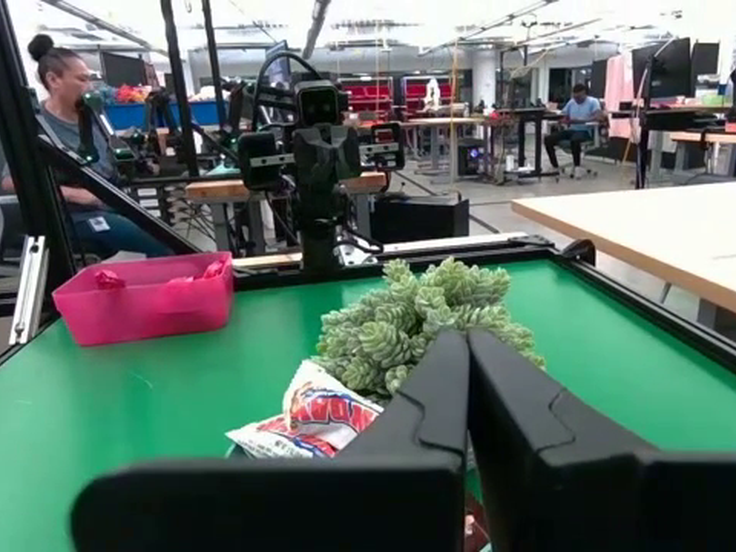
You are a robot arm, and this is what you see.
[request] Give an estimate of the distance between the surface at (72,476) and the surface at (722,31). Report lengths in centimetres. No need to be exact.
[reply] 547
[request] So how far away from us is the surface at (128,391) in this picture (centimetres)? No need to be exact.
[reply] 51
[request] Is the surface at (13,103) located more distant from the camera compared to the surface at (612,339)? Write 1 for yes and 0 for no.
[reply] 1
[request] Which is nearer to us in this shot, the surface at (72,476) or the surface at (111,290)?
[reply] surface at (72,476)
[request] Does the surface at (722,31) appear closer to the camera than the surface at (381,430) in this picture? Write 1 for yes and 0 for no.
[reply] 0
